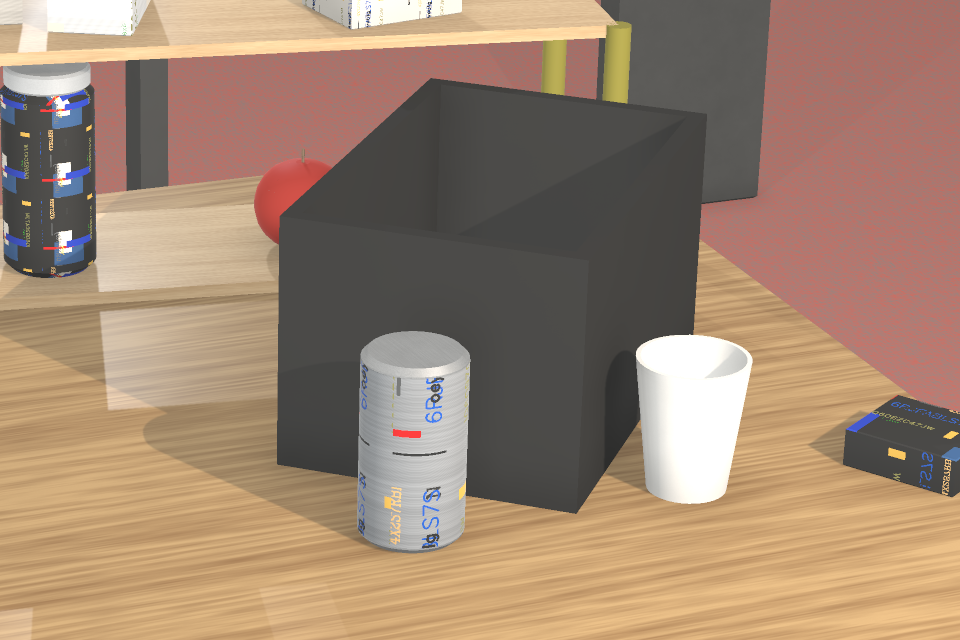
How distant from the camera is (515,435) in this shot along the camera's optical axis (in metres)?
2.039

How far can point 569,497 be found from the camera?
2043mm

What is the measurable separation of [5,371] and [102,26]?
0.258 meters

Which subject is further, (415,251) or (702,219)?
(702,219)

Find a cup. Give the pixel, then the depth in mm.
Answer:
(690, 414), 2033 mm

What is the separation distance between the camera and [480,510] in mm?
2046

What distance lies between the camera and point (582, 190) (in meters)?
2.284

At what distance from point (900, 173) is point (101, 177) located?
1245 mm

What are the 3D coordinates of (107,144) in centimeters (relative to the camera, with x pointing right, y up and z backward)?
(-58.5, 27.5, -513.6)

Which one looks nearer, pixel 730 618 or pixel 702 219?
pixel 730 618

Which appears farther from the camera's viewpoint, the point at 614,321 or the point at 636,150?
the point at 636,150

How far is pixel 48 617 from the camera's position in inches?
74.58

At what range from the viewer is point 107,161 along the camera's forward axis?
5.062 m

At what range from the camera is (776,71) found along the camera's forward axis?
5596 millimetres

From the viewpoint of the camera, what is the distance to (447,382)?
6.387 feet

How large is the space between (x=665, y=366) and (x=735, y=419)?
0.064 meters

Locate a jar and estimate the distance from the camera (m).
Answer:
(48, 168), 2.322 m

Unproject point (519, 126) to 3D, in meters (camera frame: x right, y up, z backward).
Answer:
(0.028, 0.135, -2.281)

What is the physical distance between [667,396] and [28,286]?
54.4 centimetres
